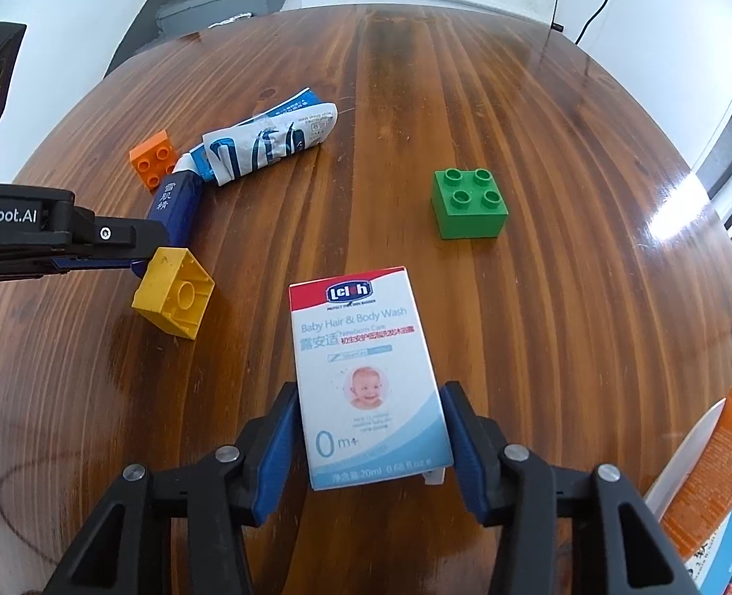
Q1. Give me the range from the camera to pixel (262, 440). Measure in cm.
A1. Around 8.1 cm

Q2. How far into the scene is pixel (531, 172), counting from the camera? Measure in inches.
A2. Around 7.2 in

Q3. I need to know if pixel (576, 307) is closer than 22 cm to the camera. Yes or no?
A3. Yes

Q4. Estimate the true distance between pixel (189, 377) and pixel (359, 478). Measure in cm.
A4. Around 9.0 cm

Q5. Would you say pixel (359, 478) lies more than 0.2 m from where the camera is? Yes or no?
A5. No

